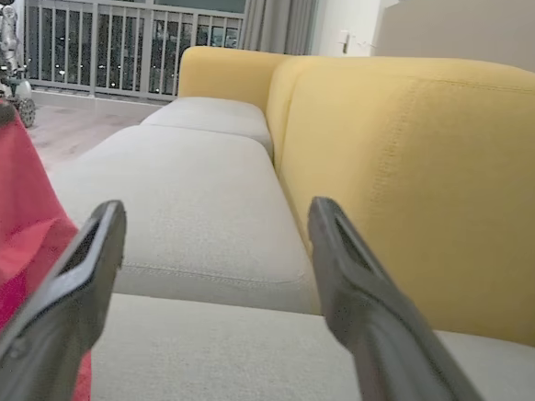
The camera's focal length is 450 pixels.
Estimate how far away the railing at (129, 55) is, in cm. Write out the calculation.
Physical size ≈ 80.3 cm
Opposite edges: (125, 95), (135, 4)
Size in the image = √((135 − 125)² + (95 − 4)²) = 92 px
Distance from the camera = focal length × physical size ÷ size in the image = 450 × 80.3 ÷ 92 = 392.8 cm
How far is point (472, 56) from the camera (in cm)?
100.3
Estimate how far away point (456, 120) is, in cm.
56.5
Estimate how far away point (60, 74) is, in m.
4.211
